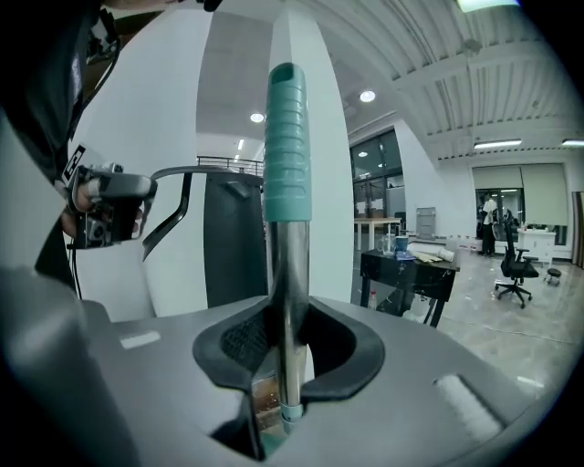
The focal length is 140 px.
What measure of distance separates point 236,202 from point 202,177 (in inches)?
8.17

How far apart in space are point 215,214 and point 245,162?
7.28 meters

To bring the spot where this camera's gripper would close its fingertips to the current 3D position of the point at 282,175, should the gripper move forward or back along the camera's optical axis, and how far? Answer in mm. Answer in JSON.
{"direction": "back", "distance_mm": 25}

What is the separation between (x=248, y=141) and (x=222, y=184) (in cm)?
736.2

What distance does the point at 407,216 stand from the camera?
4.09 m

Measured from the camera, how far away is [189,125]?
1858 mm

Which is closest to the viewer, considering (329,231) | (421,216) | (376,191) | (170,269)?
(329,231)

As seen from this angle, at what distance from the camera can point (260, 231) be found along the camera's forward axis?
0.73m

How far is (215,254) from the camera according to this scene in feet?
1.95

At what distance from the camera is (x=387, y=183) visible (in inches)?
201.06

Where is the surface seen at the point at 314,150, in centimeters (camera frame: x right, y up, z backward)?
(5.5, 19.7, -32.5)

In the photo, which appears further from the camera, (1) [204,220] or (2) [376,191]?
(2) [376,191]

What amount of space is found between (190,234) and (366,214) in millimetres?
6799

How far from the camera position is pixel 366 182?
5.92 meters

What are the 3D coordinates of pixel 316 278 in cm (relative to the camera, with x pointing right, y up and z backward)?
(6.0, -13.3, -34.1)

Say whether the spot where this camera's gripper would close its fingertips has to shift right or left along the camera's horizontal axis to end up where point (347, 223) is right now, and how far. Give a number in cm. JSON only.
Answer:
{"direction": "right", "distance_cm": 16.9}

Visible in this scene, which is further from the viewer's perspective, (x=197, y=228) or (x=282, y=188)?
(x=197, y=228)

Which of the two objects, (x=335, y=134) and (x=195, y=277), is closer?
(x=335, y=134)

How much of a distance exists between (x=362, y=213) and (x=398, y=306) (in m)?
6.05

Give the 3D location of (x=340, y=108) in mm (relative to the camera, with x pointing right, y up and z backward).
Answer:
(169, 418, -381)

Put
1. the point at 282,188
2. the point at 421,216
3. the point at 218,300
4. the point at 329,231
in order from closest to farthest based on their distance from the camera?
the point at 282,188
the point at 329,231
the point at 218,300
the point at 421,216

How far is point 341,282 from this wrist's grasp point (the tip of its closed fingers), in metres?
0.35

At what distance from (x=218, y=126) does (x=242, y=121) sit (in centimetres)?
111.2

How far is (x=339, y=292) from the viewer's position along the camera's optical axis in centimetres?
39.2

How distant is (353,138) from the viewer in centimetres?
566.7

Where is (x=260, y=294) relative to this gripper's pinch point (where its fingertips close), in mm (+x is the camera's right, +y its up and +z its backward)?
(-175, -322, -609)

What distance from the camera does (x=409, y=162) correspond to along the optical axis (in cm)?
379.9
